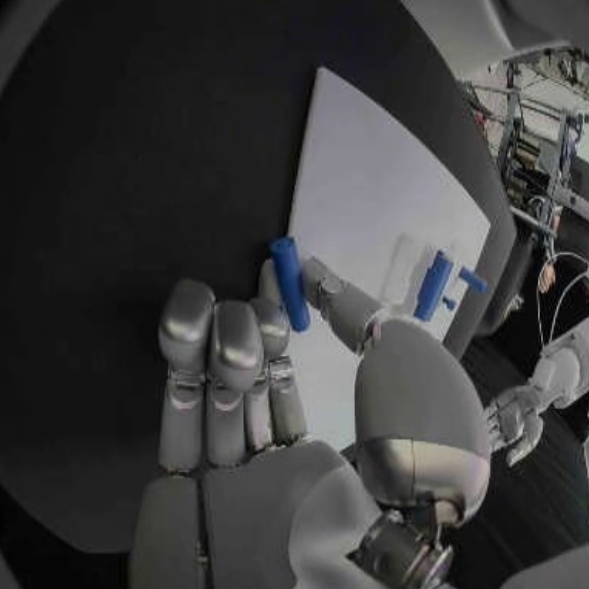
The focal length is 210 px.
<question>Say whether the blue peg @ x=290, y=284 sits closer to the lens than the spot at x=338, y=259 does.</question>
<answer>yes</answer>
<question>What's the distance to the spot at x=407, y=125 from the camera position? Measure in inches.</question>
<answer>5</answer>
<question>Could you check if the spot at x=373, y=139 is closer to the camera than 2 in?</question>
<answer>no</answer>
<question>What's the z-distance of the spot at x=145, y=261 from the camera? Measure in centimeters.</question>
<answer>10</answer>
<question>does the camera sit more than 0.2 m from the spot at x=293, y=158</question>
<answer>no</answer>
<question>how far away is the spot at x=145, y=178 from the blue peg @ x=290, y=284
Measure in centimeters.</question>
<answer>9</answer>
